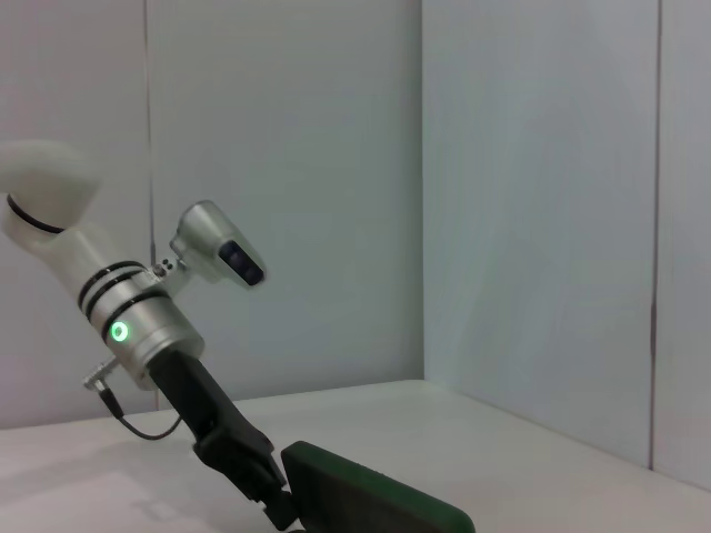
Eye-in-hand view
| the surface at (19, 38) depth | 67 centimetres |
| depth reading for the surface at (156, 62) | 73 centimetres |
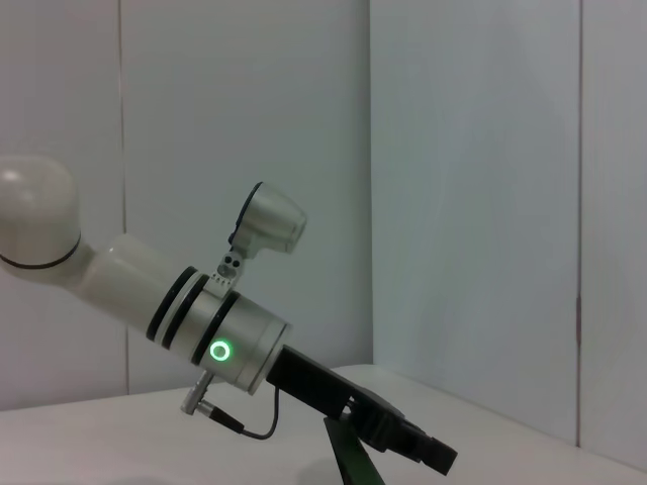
| the surface at (606, 156) depth | 54 centimetres |
| depth reading for the surface at (626, 433) | 54 centimetres |
